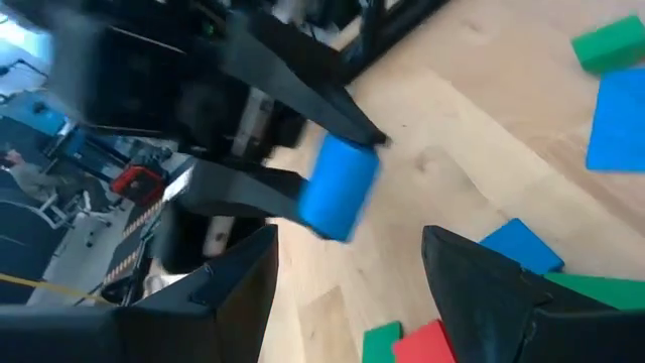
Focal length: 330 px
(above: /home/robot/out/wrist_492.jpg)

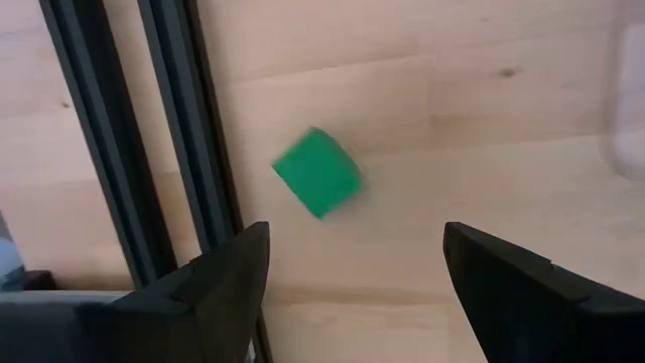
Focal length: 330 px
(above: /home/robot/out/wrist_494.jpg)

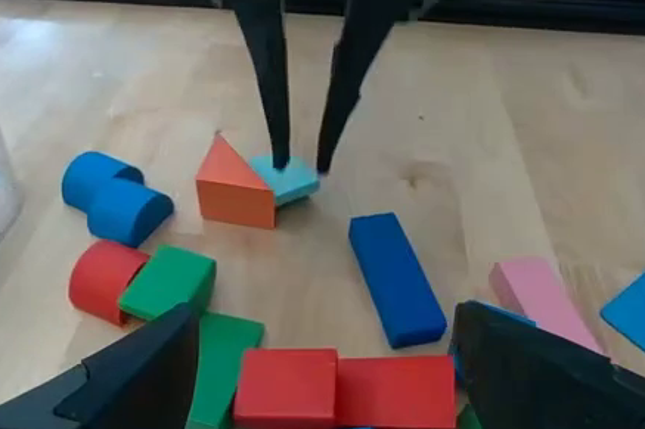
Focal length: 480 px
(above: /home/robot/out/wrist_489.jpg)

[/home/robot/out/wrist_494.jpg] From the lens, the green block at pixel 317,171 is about 16.5 cm away.
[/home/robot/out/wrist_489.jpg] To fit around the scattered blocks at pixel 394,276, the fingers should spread 2.7 cm.
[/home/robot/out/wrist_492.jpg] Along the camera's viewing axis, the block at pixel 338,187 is 10.5 cm out.
